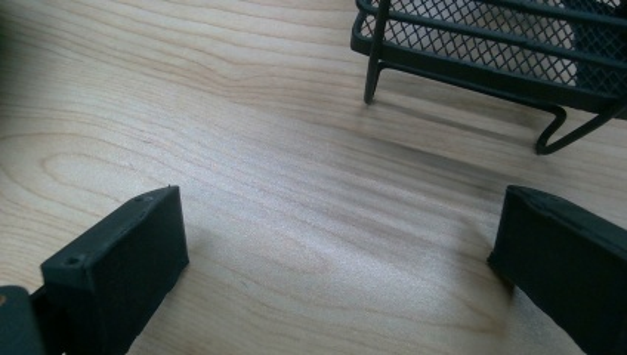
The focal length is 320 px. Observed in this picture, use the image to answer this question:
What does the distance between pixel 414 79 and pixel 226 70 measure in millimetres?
76

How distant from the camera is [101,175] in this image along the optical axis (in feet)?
0.357

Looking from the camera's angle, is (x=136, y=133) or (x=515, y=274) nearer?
(x=515, y=274)

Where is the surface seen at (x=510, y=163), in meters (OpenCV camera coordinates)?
(0.069, -0.005, 0.110)

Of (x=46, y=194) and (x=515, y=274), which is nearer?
(x=515, y=274)

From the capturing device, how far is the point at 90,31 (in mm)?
141

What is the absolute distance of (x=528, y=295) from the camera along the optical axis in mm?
74

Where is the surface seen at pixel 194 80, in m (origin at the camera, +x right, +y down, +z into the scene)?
(-0.047, -0.039, 0.128)

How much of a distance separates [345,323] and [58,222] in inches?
3.71

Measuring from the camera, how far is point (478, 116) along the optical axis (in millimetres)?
119

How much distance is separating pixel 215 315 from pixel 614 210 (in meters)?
0.127

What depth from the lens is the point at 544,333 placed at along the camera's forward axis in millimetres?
86

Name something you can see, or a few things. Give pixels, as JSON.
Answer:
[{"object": "caddy", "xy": [479, 45]}]

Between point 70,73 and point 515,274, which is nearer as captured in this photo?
point 515,274

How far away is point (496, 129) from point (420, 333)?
77 millimetres

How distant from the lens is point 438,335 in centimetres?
8.6

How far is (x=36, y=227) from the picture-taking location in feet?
0.330

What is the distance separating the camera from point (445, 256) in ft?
0.315
